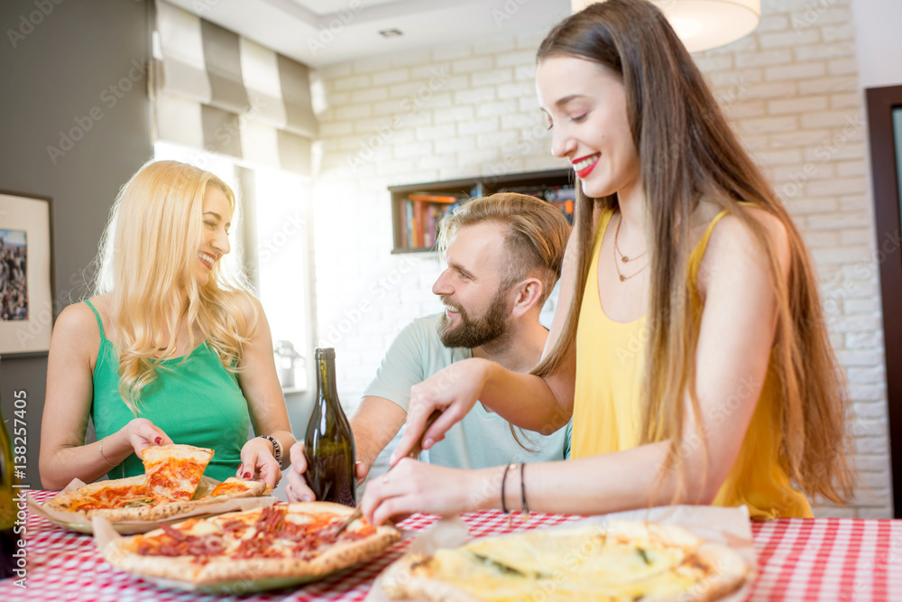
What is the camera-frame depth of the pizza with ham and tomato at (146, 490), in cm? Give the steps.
Edges: (45, 504), (269, 489)
True span across the view: about 39.5 cm
Span in pixels = sqrt((269 - 45)^2 + (504 - 489)^2) = 225 px
Focal length: about 710 px
Depth = focal length * true span / span in pixels = 710 * 39.5 / 225 = 124.6 cm
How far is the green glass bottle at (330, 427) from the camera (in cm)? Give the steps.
Edges: (331, 348), (331, 502)
True span across the view: about 27.1 cm
Span in pixels = 502 - 348 = 154 px
Depth = focal length * true span / span in pixels = 710 * 27.1 / 154 = 124.9 cm
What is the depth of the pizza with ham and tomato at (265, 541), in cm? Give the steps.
Edges: (102, 554), (401, 533)
True span across the view: about 36.2 cm
Span in pixels = sqrt((401 - 102)^2 + (554 - 533)^2) = 300 px
Depth = focal length * true span / span in pixels = 710 * 36.2 / 300 = 85.7 cm
